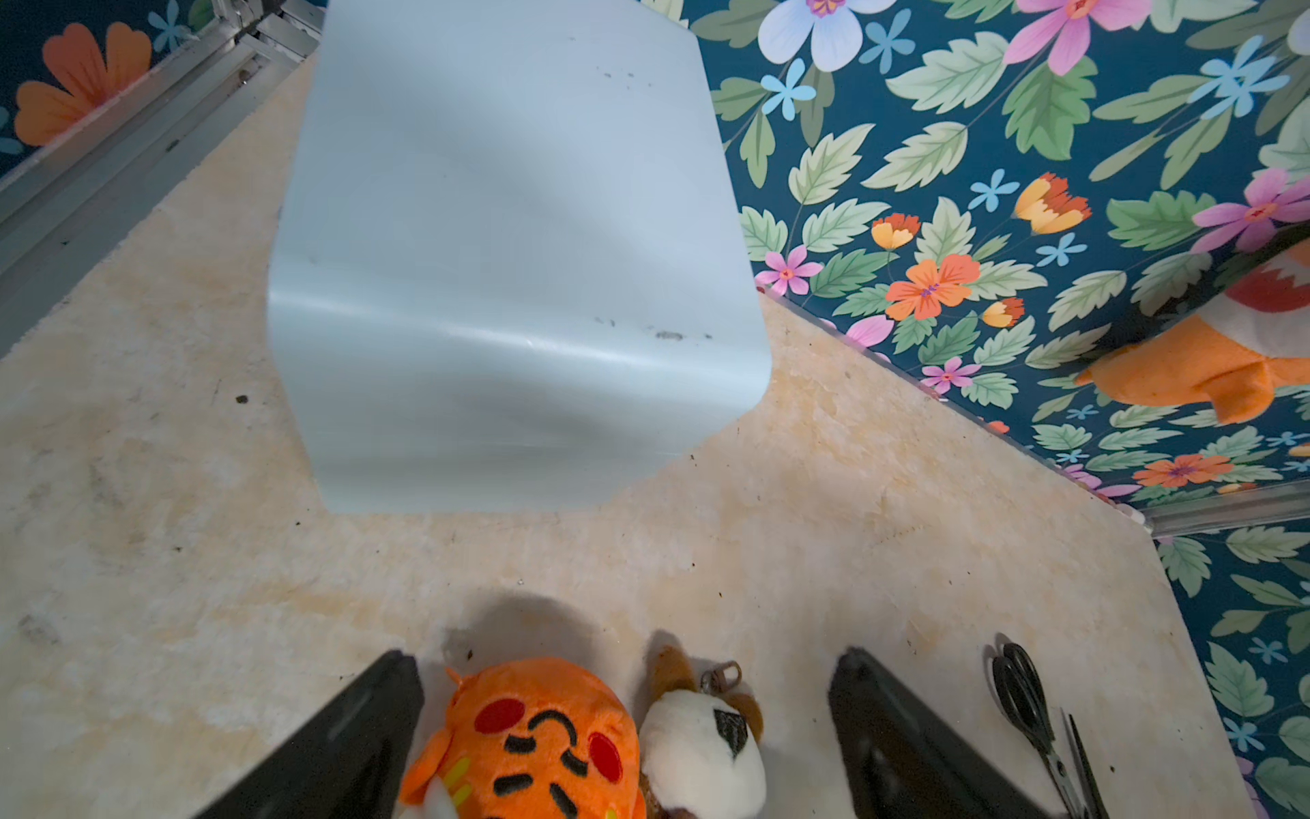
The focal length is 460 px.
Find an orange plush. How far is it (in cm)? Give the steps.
Location: (534, 746)
Edge pixels: (432, 738), (636, 738)
Size in the image = 636 - 432 = 204 px
Physical size ≈ 8.3 cm
Distance = focal length * physical size / size in the image = 460 * 8.3 / 204 = 18.7 cm
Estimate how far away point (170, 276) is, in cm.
22.8
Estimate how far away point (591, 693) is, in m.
0.20
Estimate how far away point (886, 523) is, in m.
0.41
